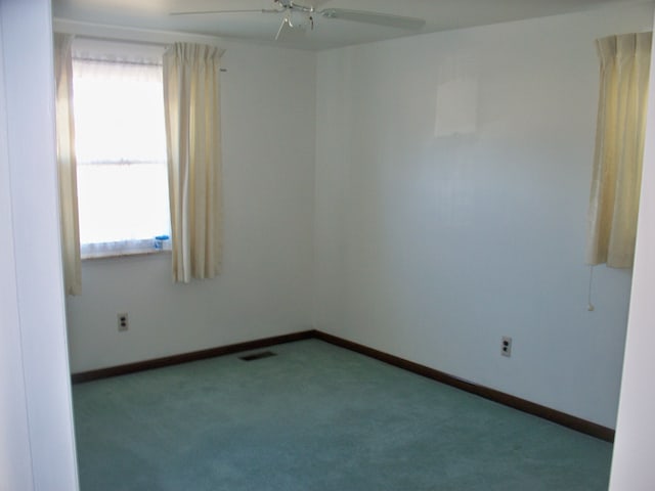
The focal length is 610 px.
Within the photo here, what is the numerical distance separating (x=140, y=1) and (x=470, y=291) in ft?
8.52

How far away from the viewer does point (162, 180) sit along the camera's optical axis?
4.19 meters

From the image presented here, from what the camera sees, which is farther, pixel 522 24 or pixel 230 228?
pixel 230 228

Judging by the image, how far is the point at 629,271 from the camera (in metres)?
3.16

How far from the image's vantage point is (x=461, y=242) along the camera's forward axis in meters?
4.00

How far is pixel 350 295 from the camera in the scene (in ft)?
16.0

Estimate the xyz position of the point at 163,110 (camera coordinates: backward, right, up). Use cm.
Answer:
(-414, -112, 92)

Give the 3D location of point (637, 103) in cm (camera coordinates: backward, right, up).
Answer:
(-294, 150, 69)

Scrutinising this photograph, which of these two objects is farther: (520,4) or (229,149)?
(229,149)

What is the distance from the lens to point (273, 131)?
4.77 metres

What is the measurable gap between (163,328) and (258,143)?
1565 mm

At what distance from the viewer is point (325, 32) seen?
13.1 ft

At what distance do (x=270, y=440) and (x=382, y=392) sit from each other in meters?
0.98

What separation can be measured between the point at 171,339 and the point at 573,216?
2852mm

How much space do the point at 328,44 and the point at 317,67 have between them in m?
0.41

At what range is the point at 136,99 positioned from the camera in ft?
13.2

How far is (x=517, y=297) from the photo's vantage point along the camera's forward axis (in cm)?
371

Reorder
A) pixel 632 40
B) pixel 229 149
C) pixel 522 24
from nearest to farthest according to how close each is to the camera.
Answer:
pixel 632 40
pixel 522 24
pixel 229 149

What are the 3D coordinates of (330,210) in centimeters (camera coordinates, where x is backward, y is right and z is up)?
(-497, 2, 29)

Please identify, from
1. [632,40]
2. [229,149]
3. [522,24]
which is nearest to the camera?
[632,40]

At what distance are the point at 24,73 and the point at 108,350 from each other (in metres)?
3.73

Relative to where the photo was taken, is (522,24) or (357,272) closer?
(522,24)

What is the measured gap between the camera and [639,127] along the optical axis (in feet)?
9.73
